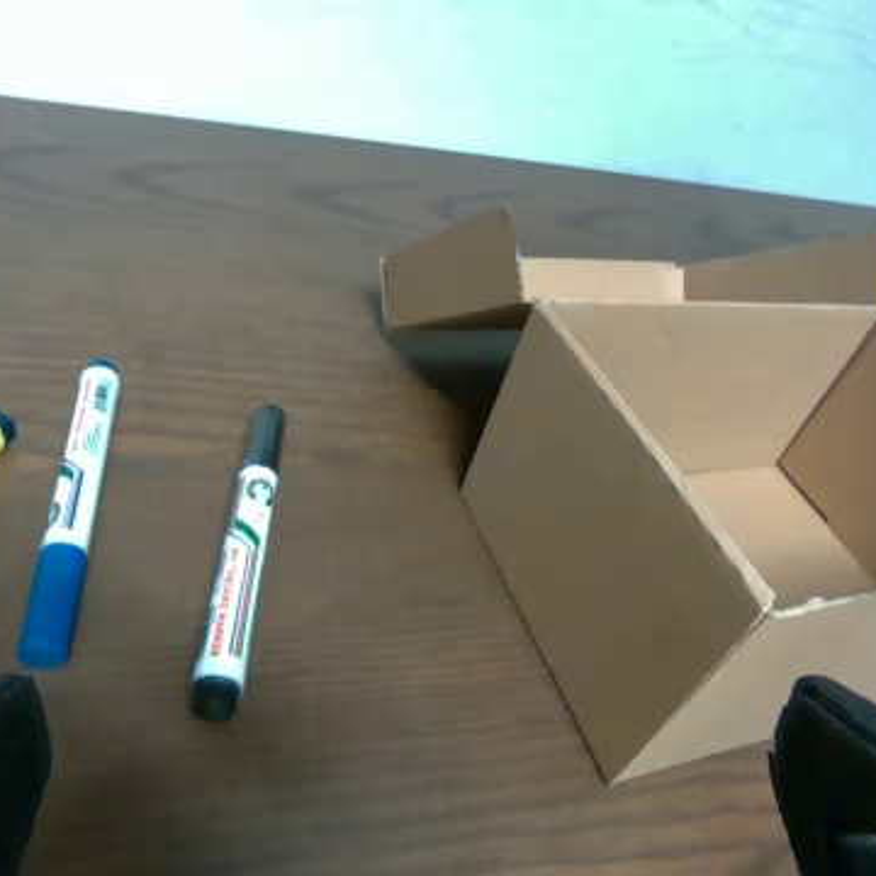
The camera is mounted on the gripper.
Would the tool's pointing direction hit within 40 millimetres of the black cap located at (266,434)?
no
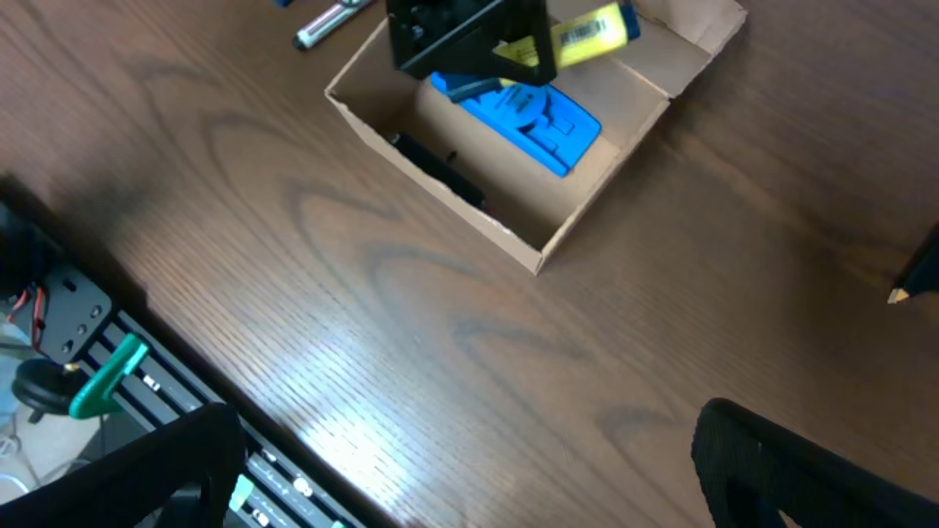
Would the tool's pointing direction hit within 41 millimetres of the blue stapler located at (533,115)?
no
